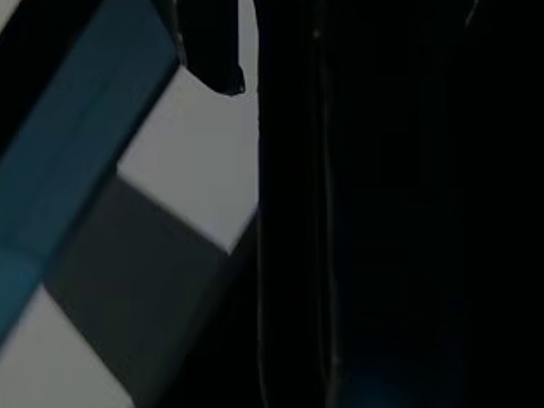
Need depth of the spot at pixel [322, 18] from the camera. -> 0.06m from the camera.
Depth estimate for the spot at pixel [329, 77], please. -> Estimated at 0.06m.
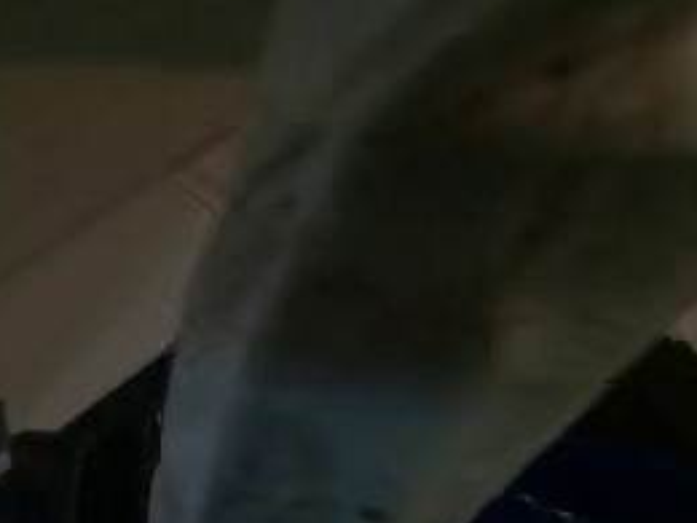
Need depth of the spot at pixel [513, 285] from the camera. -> 0.05m from the camera.
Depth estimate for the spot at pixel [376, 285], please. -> Estimated at 0.05m.
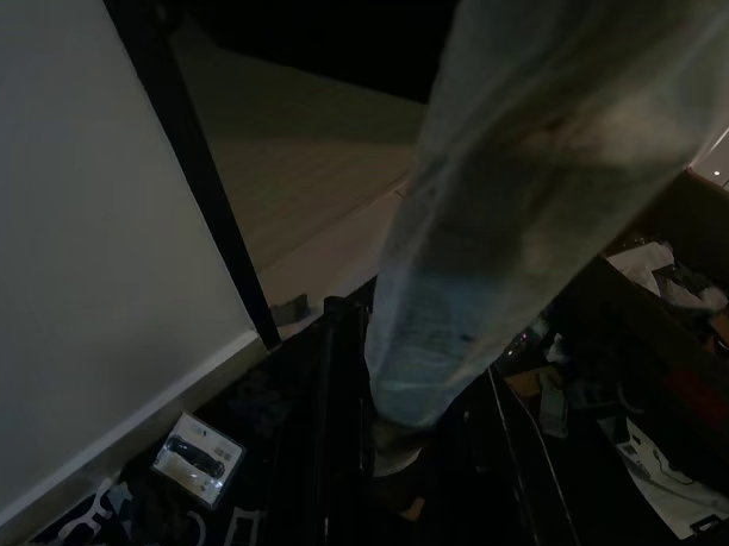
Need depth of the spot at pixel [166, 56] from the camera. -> 0.35m from the camera.
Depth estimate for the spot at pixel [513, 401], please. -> Estimated at 0.08m.
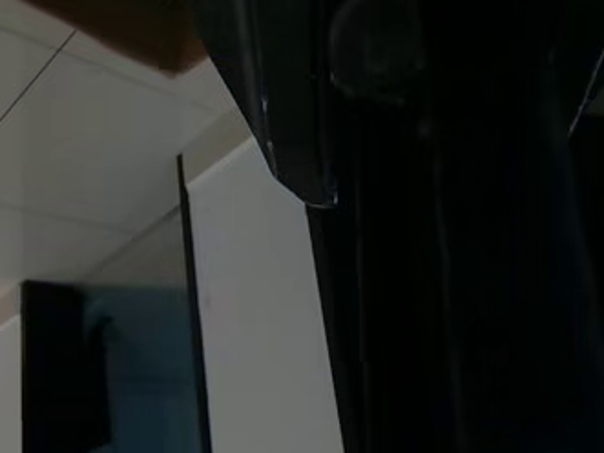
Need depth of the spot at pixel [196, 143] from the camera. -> 1.21m from the camera.
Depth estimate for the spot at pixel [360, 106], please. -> Estimated at 0.07m.
